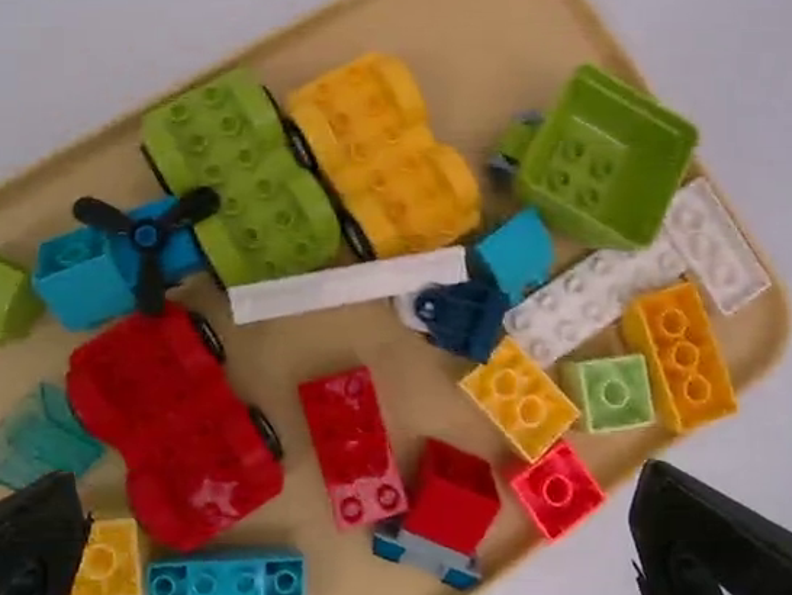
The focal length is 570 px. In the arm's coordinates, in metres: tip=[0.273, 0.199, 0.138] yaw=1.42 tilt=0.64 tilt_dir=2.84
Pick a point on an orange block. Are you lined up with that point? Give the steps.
Orange block: at (666, 322)
Going straight down, the gripper lands at: (319, 433)
Offset right in the image: about 0.163 m
Offset up in the image: about 0.047 m
Image right, in the arm's axes = (cos(yaw), sin(yaw)) = (cos(1.42), sin(1.42)) = (0.150, 0.989)
Image up, in the arm's axes = (-sin(yaw), cos(yaw)) = (-0.989, 0.150)
Move = offset right * image right + offset up * image up = 0.163 * (0.150, 0.989) + 0.047 * (-0.989, 0.150) = (-0.022, 0.168) m
New position = tip + move = (0.273, 0.199) + (-0.022, 0.168) = (0.251, 0.367) m
Distance to move = sqrt((-0.022)^2 + 0.168^2) = 0.169 m
Lined up (within 0.02 m)? 0.169 >= 0.02, so no
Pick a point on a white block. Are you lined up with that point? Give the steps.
White block: at (363, 282)
Going straight down, the gripper lands at: (319, 433)
Offset right in the image: about 0.016 m
Offset up in the image: about 0.060 m
Image right, in the arm's axes = (cos(yaw), sin(yaw)) = (cos(1.42), sin(1.42)) = (0.150, 0.989)
Image up, in the arm's axes = (-sin(yaw), cos(yaw)) = (-0.989, 0.150)
Move = offset right * image right + offset up * image up = 0.016 * (0.150, 0.989) + 0.060 * (-0.989, 0.150) = (-0.057, 0.025) m
New position = tip + move = (0.273, 0.199) + (-0.057, 0.025) = (0.216, 0.224) m
Distance to move = sqrt((-0.057)^2 + 0.025^2) = 0.062 m
Lined up (within 0.02 m)? 0.062 >= 0.02, so no
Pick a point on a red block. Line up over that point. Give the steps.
Red block: at (363, 482)
Going straight down, the gripper lands at: (319, 433)
Offset right in the image: about 0.018 m
Offset up in the image: about -0.021 m
Image right, in the arm's axes = (cos(yaw), sin(yaw)) = (cos(1.42), sin(1.42)) = (0.150, 0.989)
Image up, in the arm's axes = (-sin(yaw), cos(yaw)) = (-0.989, 0.150)
Move = offset right * image right + offset up * image up = 0.018 * (0.150, 0.989) + (-0.021) * (-0.989, 0.150) = (0.023, 0.015) m
New position = tip + move = (0.273, 0.199) + (0.023, 0.015) = (0.296, 0.214) m
Distance to move = sqrt(0.023^2 + 0.015^2) = 0.027 m
Already lined up (within 0.02 m)? 0.027 >= 0.02, so no
